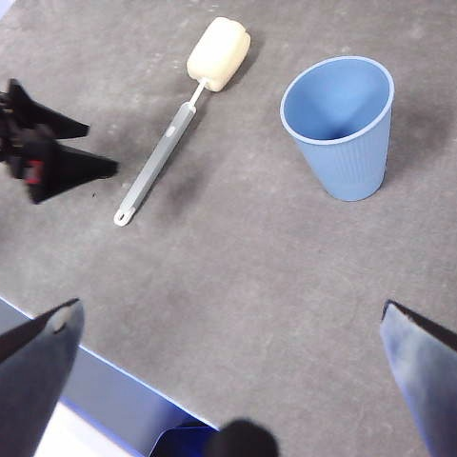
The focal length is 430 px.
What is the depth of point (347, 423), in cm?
31.6
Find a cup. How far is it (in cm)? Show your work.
Location: (336, 105)
Edges: (326, 190), (342, 57)
Apparent size = sqrt((342 - 326)^2 + (190 - 57)^2) = 134 px
Actual size: about 10.8 cm
Depth = focal length * actual size / apparent size = 430 * 10.8 / 134 = 34.7 cm
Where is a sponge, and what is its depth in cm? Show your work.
Location: (222, 48)
Edges: (202, 79), (238, 23)
Apparent size = sqrt((238 - 202)^2 + (79 - 23)^2) = 67 px
Actual size: about 8.0 cm
Depth = focal length * actual size / apparent size = 430 * 8.0 / 67 = 51.3 cm
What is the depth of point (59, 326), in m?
0.112
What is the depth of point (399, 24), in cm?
46.6
